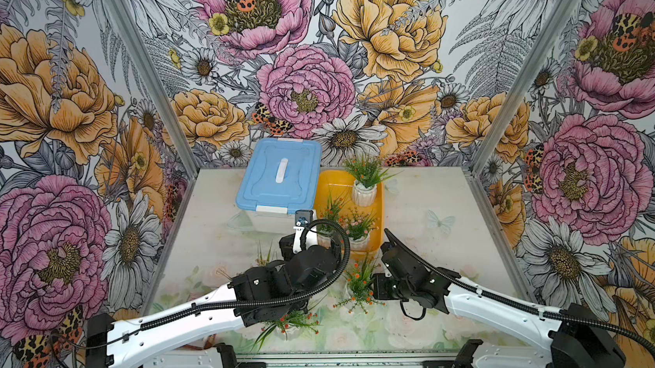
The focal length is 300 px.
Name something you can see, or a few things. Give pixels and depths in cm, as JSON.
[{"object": "blue lid storage box", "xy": [280, 176], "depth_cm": 96.8}]
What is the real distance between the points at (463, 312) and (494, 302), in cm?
6.7
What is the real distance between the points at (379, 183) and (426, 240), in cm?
26.1
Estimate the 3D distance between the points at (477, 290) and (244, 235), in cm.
75.6
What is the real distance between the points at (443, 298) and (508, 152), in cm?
75.0
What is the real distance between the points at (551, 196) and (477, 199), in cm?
29.7
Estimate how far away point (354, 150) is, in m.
1.225
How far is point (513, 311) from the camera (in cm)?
49.0
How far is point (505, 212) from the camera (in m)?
1.098
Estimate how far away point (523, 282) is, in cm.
97.7
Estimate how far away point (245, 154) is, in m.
1.232
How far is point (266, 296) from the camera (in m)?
0.475
